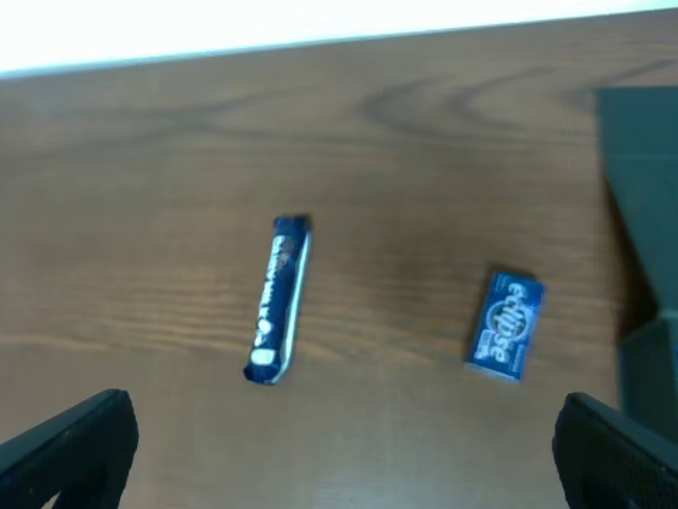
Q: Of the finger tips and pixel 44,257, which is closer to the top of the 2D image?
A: Pixel 44,257.
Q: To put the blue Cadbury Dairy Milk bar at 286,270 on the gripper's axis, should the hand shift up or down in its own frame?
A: Down.
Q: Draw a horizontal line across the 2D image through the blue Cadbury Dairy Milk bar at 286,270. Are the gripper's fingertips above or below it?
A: Below.
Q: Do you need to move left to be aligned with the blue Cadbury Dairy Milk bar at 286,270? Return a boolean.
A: True
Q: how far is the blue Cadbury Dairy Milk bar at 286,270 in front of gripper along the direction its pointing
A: 27.5 cm.
